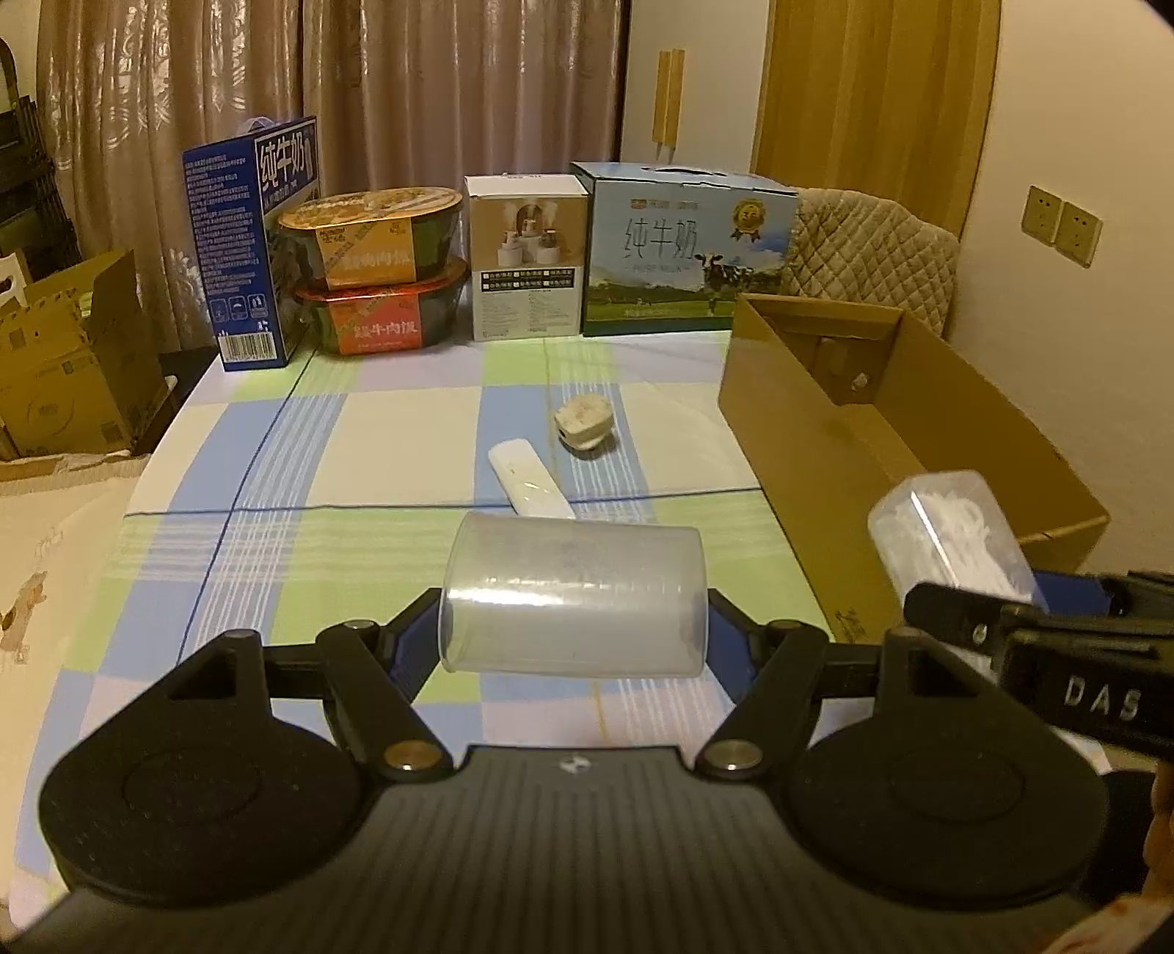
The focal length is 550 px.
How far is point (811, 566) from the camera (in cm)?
38.0
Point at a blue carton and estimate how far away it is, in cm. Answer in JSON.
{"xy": [246, 250], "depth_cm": 47.9}
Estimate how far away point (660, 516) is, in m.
0.437
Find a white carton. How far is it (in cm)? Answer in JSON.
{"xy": [527, 257], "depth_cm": 58.4}
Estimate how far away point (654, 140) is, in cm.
103.4
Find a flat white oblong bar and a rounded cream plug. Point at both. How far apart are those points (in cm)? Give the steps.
Flat white oblong bar: pixel (529, 481), depth ≈ 43.7 cm
Rounded cream plug: pixel (580, 425), depth ≈ 46.8 cm
Offset across the image ≈ 6.3 cm
Depth offset = 46.8 − 43.7 = 3.1 cm
Total distance = √(offset across the image² + depth offset²) = √(6.3² + 3.1²) = 7.0 cm
